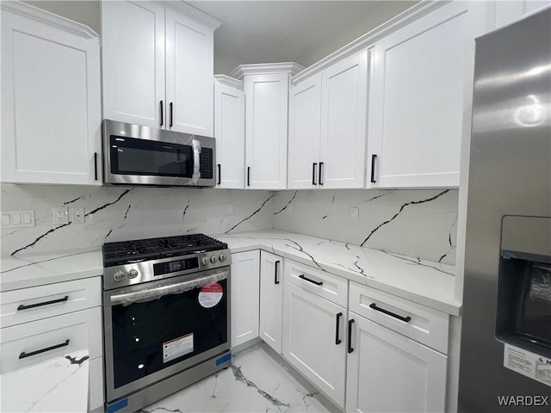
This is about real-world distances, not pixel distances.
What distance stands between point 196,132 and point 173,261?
989 millimetres

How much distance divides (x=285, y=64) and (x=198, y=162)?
43.9 inches

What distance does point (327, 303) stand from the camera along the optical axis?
4.80ft

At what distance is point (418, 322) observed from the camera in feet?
3.51

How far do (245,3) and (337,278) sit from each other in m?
2.00

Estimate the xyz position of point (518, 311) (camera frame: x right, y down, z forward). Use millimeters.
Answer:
(766, 329, 773)

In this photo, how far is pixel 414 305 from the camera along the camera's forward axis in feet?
3.52

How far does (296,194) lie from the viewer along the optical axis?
2.57m

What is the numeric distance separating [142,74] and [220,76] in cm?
62

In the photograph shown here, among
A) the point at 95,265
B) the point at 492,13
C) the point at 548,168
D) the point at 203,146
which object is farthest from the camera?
the point at 203,146

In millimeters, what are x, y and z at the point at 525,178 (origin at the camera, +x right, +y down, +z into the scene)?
(725, -81, 712)

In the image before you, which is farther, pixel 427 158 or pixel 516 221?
pixel 427 158

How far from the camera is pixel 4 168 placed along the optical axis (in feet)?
4.25

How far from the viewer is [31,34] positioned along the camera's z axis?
133cm

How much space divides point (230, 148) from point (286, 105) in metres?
0.61

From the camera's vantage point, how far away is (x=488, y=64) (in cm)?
80

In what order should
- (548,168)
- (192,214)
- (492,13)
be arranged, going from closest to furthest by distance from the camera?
(548,168)
(492,13)
(192,214)

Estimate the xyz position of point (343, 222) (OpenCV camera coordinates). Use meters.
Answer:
(0.59, 0.14, 2.12)

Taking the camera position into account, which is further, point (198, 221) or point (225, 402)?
point (198, 221)

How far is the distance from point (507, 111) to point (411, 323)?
2.90 feet

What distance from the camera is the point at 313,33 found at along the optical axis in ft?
7.04

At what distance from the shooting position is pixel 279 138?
84.9 inches

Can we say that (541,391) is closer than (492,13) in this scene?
Yes
